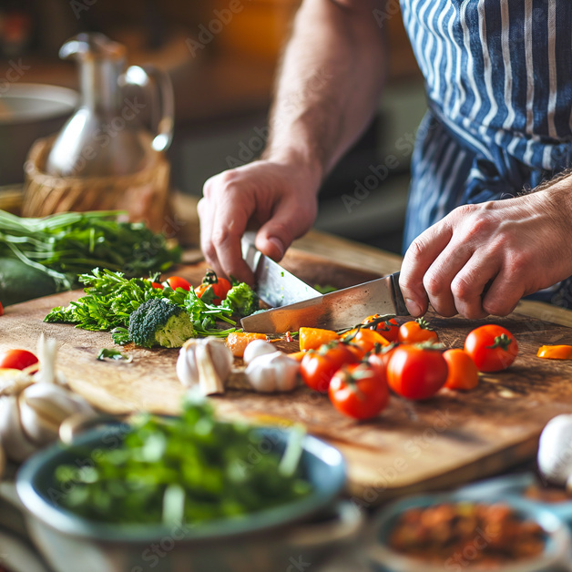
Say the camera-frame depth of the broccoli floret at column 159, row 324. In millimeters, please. 1143 mm.
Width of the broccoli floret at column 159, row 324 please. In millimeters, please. 44 mm.
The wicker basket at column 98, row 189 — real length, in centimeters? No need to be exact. 18 cm.
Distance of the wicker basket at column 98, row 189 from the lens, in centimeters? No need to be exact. 153 cm.
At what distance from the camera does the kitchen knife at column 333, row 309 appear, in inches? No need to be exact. 47 in.
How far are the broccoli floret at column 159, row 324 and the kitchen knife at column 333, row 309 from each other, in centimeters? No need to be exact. 17 cm.
